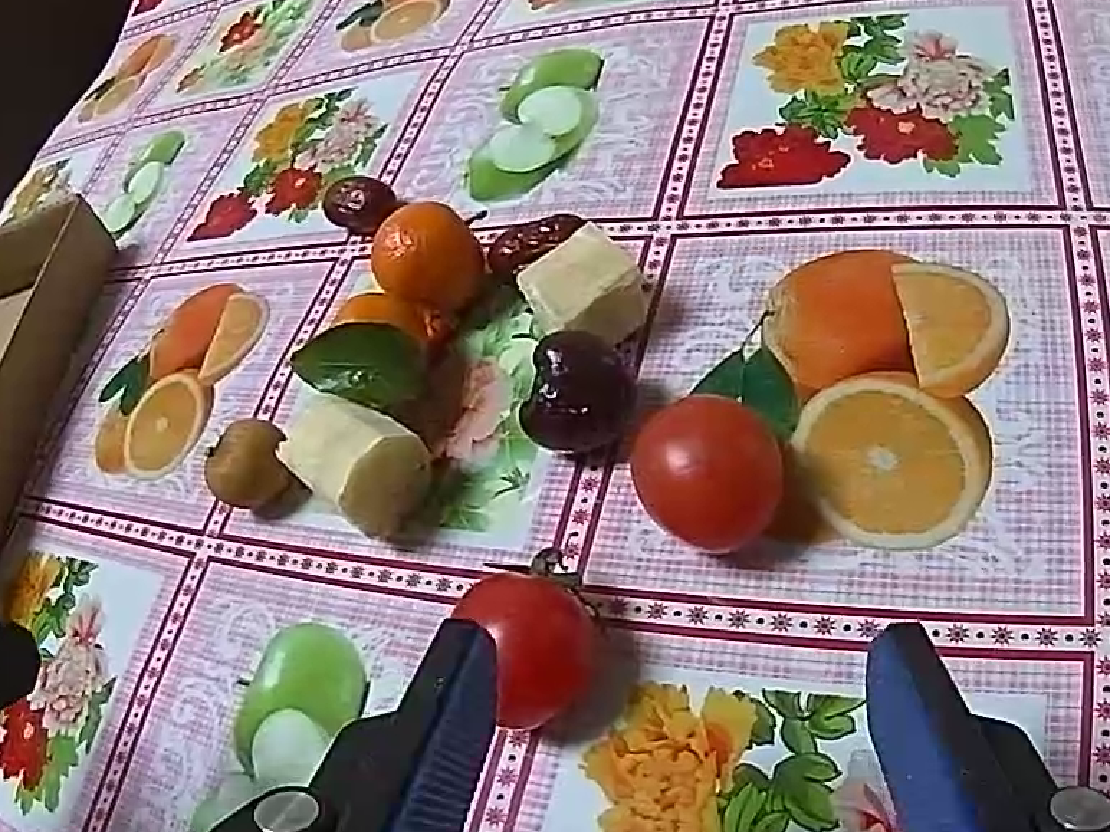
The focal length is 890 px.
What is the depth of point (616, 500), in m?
0.219
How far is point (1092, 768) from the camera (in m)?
0.151
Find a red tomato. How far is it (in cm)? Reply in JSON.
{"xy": [705, 457], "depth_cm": 18.7}
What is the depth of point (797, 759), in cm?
17.0
